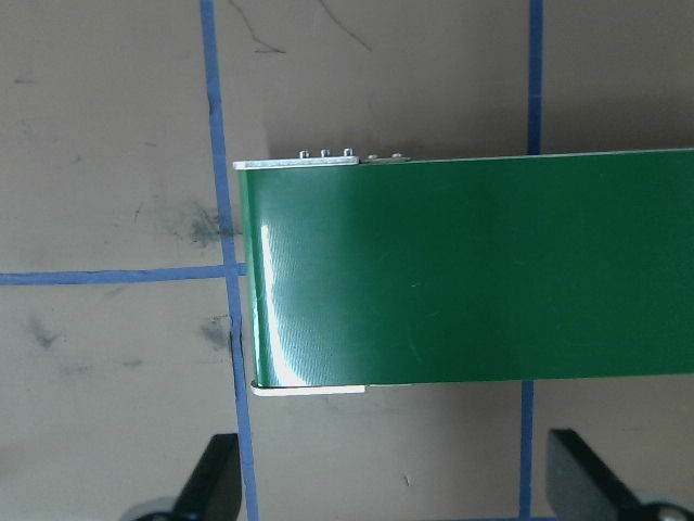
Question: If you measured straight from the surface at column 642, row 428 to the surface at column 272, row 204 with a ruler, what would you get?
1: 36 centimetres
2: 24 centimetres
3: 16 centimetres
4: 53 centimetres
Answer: 1

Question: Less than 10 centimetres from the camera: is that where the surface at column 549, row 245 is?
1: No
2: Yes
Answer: 1

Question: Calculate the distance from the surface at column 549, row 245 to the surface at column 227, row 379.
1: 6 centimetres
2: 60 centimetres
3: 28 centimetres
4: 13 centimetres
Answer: 3

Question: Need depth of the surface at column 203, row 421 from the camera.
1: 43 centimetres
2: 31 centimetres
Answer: 1

